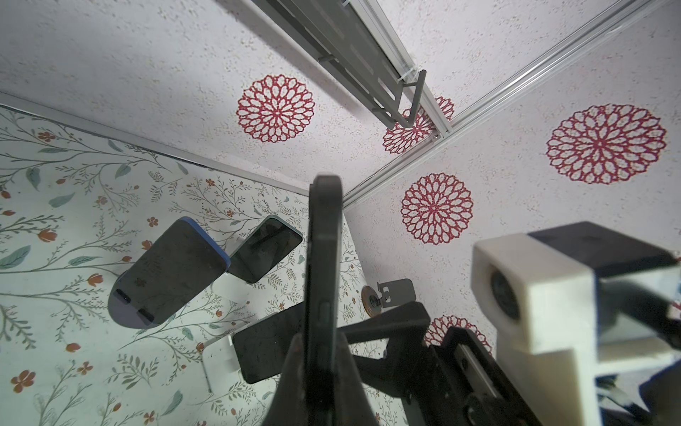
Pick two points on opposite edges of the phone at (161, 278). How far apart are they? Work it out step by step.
Actual size ≈ 7.0 cm
Opposite edges: (141, 256), (185, 303)
Size in the image = √((185 - 141)² + (303 - 256)²) = 64 px
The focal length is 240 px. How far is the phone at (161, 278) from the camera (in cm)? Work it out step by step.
Distance = focal length × actual size / size in the image = 240 × 7.0 / 64 = 26.2 cm
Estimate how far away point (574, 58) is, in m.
0.566
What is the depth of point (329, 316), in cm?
6.6
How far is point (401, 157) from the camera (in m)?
0.801
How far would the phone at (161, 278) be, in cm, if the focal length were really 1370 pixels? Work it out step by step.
Distance = focal length × actual size / size in the image = 1370 × 7.0 / 64 = 149.8 cm
